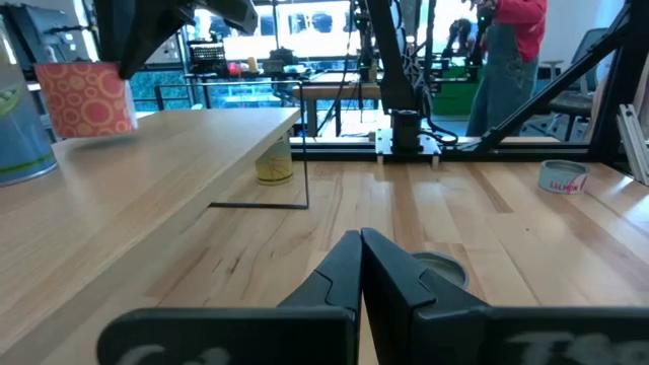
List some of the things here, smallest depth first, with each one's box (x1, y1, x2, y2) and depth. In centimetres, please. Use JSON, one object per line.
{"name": "blue can", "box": [0, 17, 57, 187], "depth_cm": 20.6}
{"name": "office chair", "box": [543, 28, 607, 142], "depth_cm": 191.5}

